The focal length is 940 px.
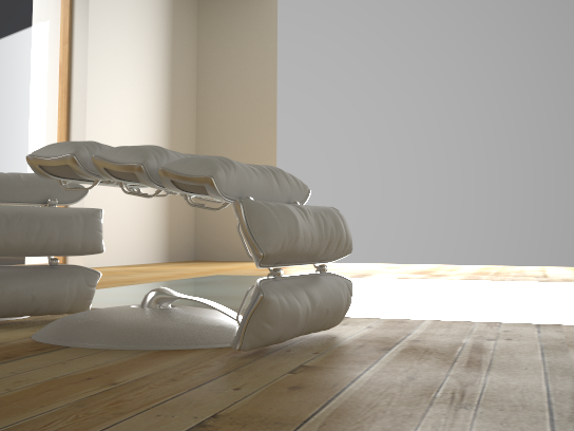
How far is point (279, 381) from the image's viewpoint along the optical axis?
1513 mm

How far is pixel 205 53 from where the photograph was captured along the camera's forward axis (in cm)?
819

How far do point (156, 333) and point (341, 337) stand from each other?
0.46m

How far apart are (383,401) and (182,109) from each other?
6693 millimetres

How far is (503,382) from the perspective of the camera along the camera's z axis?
5.05 ft

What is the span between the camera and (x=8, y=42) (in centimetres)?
549

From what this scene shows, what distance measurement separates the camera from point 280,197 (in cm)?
214

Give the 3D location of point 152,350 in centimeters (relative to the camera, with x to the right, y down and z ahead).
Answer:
(-27, 27, 189)

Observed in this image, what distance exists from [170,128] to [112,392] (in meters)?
6.33

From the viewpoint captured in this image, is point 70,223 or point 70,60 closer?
point 70,223

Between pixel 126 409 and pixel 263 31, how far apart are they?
7.05 m

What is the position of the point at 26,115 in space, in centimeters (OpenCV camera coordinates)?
(-161, -62, 570)

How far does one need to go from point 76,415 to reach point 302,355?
27.5 inches

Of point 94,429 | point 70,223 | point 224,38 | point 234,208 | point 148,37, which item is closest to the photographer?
point 94,429

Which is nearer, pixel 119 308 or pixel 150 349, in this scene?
pixel 150 349

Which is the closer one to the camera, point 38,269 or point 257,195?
point 257,195

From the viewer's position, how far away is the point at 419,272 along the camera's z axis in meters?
6.10

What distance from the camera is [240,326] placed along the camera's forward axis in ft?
5.86

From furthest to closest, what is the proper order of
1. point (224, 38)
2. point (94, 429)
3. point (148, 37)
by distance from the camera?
point (224, 38), point (148, 37), point (94, 429)

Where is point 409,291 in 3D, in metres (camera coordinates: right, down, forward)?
(0.52, 0.32, 4.00)

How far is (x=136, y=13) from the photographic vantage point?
22.7 ft

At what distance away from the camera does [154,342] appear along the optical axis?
191 centimetres

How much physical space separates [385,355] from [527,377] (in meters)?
0.34
